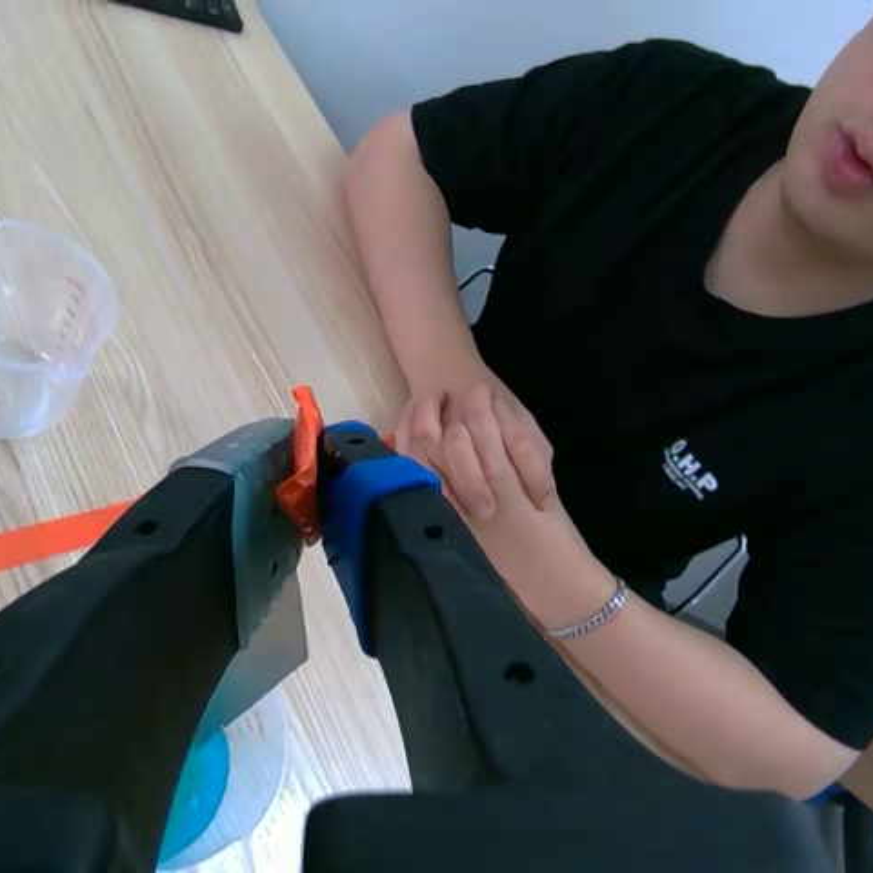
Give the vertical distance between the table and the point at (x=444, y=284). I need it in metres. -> 0.054
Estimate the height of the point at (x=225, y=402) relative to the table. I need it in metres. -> 0.000
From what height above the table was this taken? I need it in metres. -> 0.380
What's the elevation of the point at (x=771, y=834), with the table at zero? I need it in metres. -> 0.349
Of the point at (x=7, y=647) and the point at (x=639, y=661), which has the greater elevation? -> point at (x=7, y=647)
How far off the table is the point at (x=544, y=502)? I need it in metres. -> 0.073
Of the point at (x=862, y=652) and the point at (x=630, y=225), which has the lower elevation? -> point at (x=862, y=652)
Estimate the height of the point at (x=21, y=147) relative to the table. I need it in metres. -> 0.000
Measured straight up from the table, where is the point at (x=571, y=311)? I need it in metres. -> 0.088
